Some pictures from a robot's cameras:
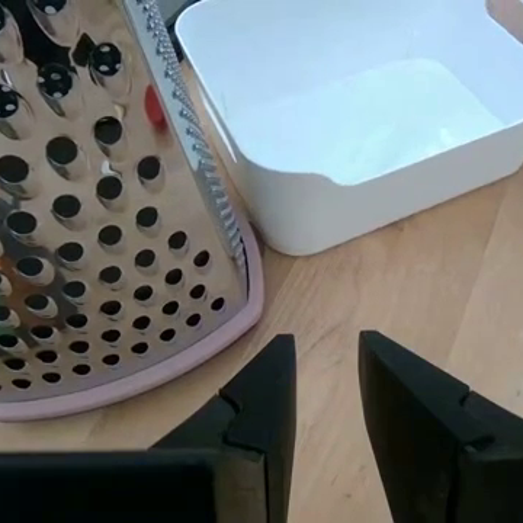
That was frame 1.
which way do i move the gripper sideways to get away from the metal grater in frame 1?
Right
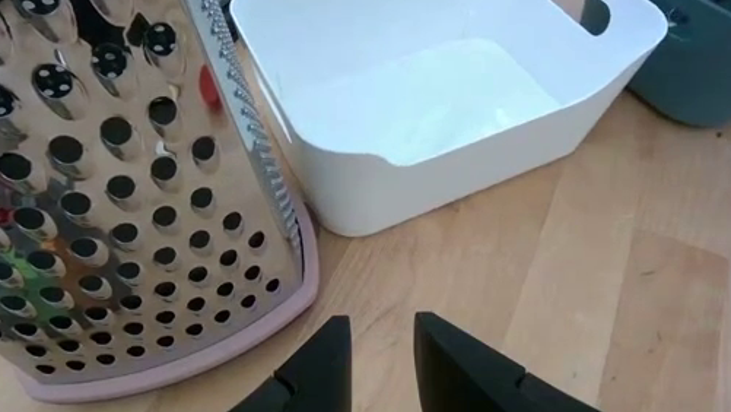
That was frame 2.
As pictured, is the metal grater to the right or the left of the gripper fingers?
Left
